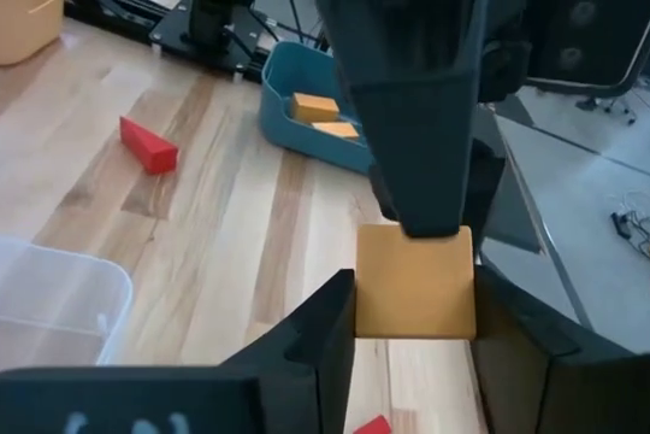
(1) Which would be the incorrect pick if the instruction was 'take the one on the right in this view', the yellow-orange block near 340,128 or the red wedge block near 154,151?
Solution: the red wedge block
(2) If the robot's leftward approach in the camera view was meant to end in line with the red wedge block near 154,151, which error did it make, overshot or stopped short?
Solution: stopped short
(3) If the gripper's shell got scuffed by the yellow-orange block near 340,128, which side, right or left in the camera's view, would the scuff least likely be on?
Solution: right
